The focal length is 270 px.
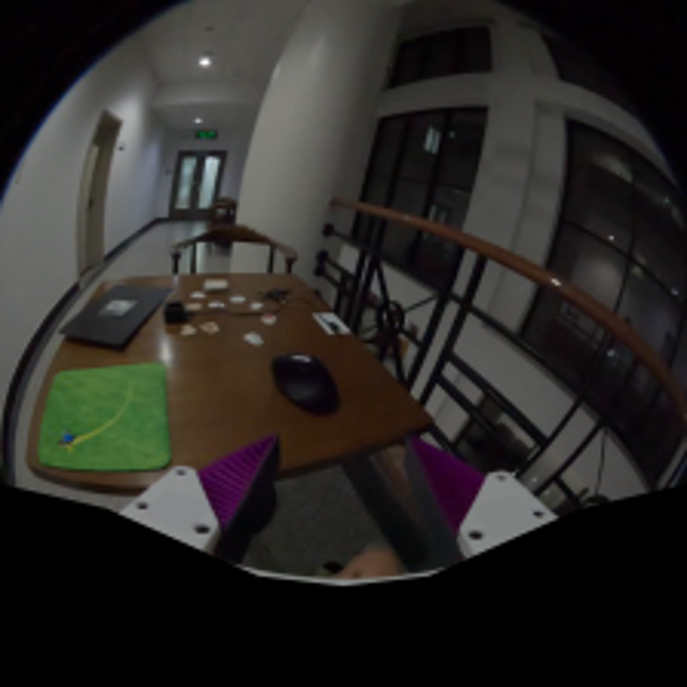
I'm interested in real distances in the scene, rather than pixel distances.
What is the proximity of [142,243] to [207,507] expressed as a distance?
463.3cm

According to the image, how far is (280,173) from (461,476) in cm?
160.9

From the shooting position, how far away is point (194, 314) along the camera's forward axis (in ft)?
1.605

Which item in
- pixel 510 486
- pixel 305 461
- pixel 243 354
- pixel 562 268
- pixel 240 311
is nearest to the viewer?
pixel 510 486

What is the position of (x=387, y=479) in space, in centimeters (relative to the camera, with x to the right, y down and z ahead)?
(17.6, 54.7, 96.1)

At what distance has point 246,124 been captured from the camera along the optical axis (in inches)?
163.23

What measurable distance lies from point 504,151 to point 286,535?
3.685 meters

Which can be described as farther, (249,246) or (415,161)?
(415,161)

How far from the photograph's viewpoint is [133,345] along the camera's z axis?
354 millimetres

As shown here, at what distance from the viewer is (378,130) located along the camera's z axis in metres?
4.232

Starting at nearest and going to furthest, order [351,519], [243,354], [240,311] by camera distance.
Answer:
[243,354] < [240,311] < [351,519]

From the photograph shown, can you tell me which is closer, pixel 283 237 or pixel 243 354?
pixel 243 354

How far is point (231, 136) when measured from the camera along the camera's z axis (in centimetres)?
418.4

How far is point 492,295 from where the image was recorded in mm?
2320

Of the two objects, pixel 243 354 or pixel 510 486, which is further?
pixel 243 354

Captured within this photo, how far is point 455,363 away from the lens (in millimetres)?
811

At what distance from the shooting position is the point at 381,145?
14.221 feet

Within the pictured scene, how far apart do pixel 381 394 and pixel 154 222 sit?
6.584 m

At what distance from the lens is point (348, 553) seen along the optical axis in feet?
2.195

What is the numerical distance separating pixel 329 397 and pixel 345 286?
128.3 cm

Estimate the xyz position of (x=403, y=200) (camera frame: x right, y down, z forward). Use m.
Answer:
(1.110, -2.648, 4.439)

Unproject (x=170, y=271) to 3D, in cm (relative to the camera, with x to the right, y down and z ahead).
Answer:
(-183.6, -75.3, 233.0)

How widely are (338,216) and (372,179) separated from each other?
412.6cm
